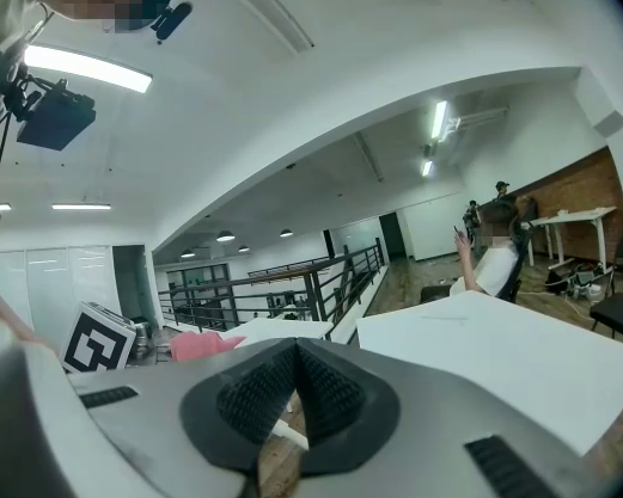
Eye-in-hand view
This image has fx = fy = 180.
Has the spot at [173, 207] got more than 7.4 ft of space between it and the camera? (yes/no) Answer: yes
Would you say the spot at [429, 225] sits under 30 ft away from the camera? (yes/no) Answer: yes
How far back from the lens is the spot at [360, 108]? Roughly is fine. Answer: 4 ft
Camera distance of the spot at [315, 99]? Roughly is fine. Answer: 5 ft
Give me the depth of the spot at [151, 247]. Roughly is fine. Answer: 12 ft
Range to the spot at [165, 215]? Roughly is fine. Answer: 10 ft
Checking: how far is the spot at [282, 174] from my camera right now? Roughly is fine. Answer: 14 ft
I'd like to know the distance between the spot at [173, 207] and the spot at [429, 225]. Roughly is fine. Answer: 21 ft
